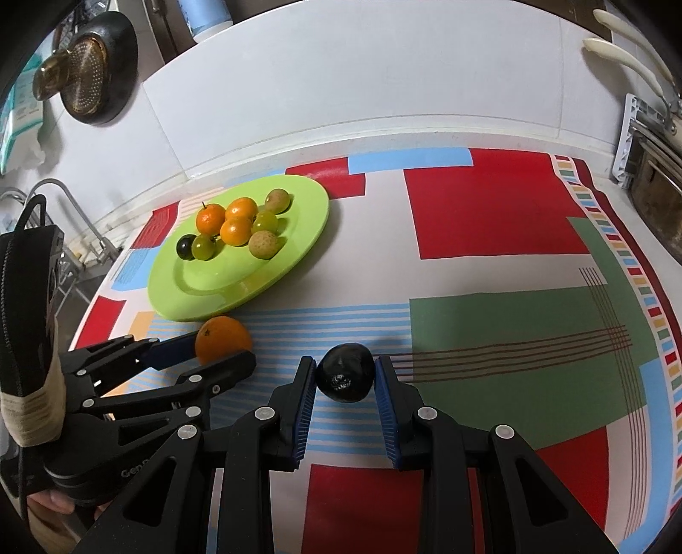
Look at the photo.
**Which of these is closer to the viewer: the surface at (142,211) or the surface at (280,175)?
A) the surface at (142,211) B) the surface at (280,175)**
B

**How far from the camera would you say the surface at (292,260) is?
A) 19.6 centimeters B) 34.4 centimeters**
A

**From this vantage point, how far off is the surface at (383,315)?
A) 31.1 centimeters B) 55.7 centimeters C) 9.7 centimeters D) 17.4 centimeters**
D

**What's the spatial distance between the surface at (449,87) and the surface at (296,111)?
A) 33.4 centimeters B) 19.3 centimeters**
B

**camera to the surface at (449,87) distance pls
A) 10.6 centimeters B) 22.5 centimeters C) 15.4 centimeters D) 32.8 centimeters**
B

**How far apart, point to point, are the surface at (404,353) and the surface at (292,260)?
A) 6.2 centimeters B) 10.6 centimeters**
B

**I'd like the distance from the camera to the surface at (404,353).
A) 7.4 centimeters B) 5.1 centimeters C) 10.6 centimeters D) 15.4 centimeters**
D

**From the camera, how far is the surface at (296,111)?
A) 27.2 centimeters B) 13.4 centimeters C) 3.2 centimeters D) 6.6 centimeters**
A

